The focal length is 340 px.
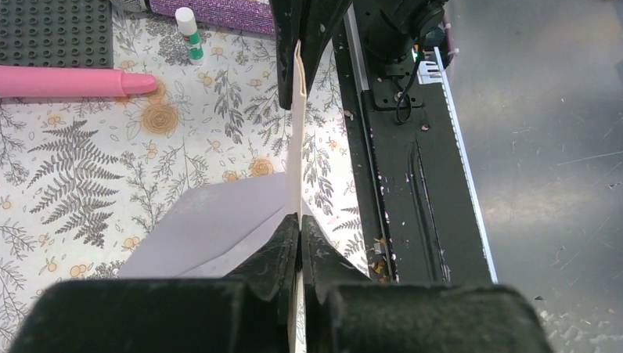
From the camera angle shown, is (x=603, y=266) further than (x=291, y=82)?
Yes

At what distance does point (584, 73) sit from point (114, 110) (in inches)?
26.81

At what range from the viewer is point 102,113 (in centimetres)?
40.4

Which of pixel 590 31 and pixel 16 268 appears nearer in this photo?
pixel 16 268

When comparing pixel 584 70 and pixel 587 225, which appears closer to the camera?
pixel 587 225

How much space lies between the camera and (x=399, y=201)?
42.7 cm

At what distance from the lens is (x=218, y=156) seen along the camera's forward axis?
1.348ft

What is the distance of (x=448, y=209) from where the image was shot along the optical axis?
43.1 centimetres

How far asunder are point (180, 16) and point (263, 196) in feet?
0.72

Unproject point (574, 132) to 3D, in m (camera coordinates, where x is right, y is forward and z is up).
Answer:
(0.383, 0.494, 0.064)

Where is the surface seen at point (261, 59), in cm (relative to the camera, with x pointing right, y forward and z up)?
(-6.9, 45.6, 15.8)

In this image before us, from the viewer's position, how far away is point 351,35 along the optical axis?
48.8 cm

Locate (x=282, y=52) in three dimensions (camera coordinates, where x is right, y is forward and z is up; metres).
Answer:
(-0.011, 0.131, 0.048)

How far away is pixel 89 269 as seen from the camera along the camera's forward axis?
1.166ft

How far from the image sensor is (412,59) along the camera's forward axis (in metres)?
0.48

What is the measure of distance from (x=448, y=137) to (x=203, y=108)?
0.33m

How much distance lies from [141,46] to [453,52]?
436 mm

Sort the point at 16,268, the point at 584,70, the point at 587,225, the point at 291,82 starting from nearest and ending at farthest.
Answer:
the point at 291,82 → the point at 16,268 → the point at 587,225 → the point at 584,70

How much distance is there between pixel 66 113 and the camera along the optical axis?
1.305 feet

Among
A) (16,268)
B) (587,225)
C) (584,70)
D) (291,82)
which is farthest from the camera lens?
(584,70)

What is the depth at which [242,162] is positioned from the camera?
1.355ft

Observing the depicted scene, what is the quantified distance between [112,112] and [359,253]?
0.35 metres

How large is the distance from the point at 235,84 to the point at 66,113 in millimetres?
206
